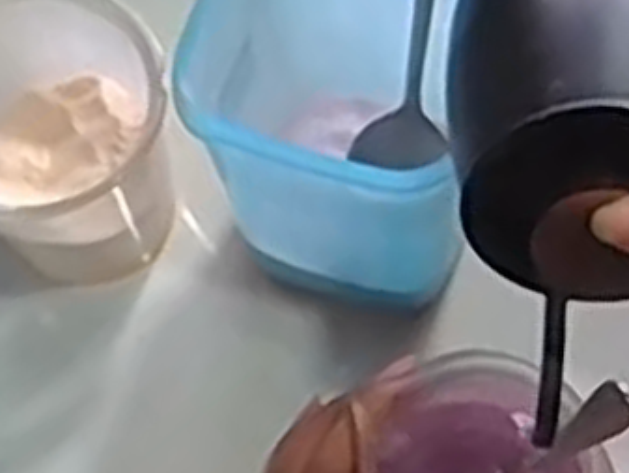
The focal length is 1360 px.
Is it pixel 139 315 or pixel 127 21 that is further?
pixel 139 315

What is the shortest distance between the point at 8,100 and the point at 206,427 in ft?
0.47

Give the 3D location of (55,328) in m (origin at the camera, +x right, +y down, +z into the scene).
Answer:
(-0.100, 0.035, 0.538)

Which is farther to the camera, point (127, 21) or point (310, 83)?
point (310, 83)

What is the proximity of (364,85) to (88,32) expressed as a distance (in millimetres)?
119

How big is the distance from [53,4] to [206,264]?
12.0cm

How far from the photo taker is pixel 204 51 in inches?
17.03

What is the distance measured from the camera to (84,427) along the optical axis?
1.720 feet

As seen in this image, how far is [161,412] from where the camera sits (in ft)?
1.73

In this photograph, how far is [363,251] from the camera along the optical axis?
476mm

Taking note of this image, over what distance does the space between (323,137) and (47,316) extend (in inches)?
5.05

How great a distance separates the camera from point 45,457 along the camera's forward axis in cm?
51.9

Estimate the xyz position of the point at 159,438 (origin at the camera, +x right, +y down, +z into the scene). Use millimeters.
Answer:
(-58, 76, 522)

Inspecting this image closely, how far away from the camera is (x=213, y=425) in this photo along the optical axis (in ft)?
1.72

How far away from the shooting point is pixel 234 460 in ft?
1.70

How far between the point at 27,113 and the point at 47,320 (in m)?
0.08

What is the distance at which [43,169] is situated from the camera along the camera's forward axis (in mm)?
511

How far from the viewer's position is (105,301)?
0.54 meters

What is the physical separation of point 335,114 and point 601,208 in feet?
0.83

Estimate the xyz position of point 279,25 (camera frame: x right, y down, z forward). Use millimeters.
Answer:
(-13, -76, 494)
